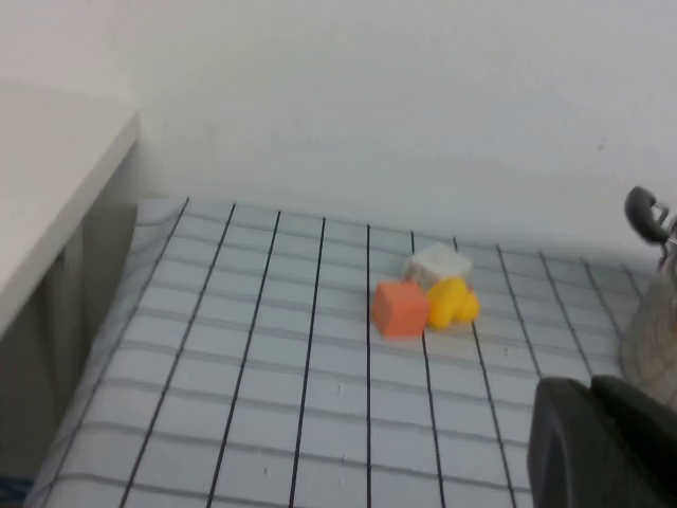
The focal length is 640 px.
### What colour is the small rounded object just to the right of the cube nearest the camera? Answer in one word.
Yellow

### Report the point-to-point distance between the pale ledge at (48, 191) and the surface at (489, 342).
38.4 centimeters

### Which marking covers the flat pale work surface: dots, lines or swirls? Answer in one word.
Lines

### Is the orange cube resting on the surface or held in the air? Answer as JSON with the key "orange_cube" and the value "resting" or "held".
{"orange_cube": "resting"}

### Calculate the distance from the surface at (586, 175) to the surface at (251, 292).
38.2 centimeters

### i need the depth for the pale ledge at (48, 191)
50.4 centimeters

